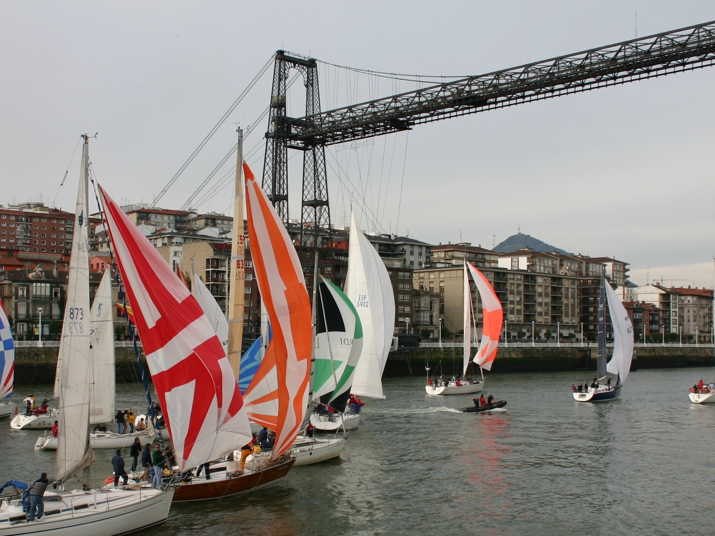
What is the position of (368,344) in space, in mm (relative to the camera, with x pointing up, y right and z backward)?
(-3415, 456, -35486)

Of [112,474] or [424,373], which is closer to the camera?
[112,474]

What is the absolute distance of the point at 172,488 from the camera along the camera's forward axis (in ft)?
60.5

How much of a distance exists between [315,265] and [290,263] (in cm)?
946

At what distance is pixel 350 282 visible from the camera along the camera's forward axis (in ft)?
118

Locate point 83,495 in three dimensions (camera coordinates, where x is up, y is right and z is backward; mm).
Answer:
(-5092, -6135, -17588)

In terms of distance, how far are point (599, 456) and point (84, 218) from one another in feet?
70.3

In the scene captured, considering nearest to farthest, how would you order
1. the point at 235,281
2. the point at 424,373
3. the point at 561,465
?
the point at 235,281
the point at 561,465
the point at 424,373

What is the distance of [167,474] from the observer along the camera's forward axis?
760 inches

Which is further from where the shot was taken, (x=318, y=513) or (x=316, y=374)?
(x=316, y=374)

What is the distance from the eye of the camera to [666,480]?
85.5 ft

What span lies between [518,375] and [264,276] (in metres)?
60.9

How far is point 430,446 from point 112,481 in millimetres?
15839

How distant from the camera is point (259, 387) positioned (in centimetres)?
2365

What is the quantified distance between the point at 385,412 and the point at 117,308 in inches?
1735

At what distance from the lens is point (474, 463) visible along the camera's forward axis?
28428 millimetres

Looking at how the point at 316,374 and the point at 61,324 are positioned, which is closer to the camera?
the point at 316,374

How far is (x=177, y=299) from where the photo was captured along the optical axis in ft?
58.5

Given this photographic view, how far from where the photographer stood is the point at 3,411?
3850 cm

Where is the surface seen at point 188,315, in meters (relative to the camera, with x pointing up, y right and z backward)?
(-1.08, -3.86, -17.91)

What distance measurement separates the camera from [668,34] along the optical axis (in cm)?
4796

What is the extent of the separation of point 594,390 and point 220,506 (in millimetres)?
33759

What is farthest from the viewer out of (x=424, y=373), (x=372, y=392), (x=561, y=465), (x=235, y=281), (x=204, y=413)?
(x=424, y=373)
